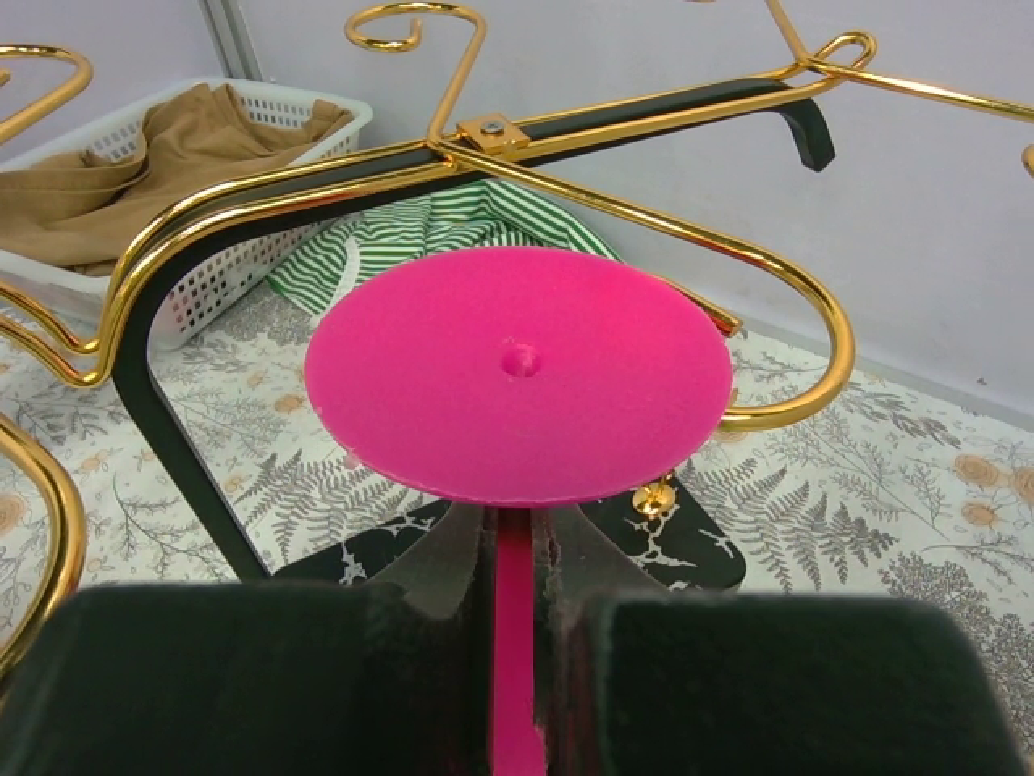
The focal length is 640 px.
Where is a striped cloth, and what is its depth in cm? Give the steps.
Location: (375, 241)
Endpoints: (271, 273), (571, 216)
Span in the image = √((571 − 271)² + (273 − 216)²) = 305 px
True span ≈ 29.5 cm
Depth = focal length × true span ÷ span in the image = 640 × 29.5 ÷ 305 = 61.9 cm
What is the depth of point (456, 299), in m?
0.125
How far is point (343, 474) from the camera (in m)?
0.454
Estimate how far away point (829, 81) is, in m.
0.229
